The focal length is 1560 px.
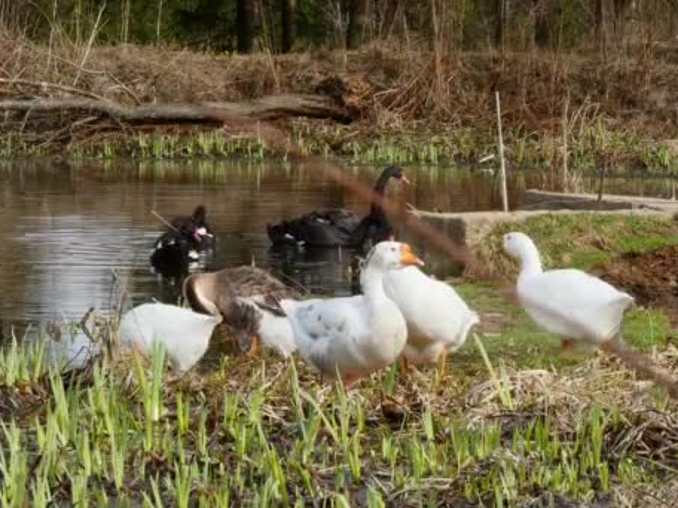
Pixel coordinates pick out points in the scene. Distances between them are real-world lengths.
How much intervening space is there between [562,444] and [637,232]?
814cm

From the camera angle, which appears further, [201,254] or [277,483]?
[201,254]

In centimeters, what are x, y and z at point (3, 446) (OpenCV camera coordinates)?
(-160, 92, 750)

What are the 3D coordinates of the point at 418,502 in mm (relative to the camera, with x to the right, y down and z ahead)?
(322, 1009, 6329)

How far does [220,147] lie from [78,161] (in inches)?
115

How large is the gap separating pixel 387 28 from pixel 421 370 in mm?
31970

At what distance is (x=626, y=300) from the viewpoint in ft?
27.3

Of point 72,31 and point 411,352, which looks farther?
point 72,31

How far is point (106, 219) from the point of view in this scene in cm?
1868

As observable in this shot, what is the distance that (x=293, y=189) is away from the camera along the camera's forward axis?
76.2ft

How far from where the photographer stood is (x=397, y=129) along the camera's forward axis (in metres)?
29.8

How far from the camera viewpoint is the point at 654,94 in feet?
99.4

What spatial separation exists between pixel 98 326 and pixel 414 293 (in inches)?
77.9

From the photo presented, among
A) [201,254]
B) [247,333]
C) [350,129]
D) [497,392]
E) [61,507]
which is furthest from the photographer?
[350,129]

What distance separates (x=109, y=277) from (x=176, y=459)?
7019 millimetres

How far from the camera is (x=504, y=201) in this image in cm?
1621

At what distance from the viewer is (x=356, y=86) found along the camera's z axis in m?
31.1

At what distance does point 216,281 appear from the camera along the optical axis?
10.4 meters

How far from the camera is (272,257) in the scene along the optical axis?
15751mm

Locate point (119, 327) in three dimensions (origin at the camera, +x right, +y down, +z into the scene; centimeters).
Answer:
(-125, 42, 896)

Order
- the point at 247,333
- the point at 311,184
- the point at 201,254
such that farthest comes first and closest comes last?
the point at 311,184 → the point at 201,254 → the point at 247,333

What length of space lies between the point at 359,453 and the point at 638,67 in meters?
24.1
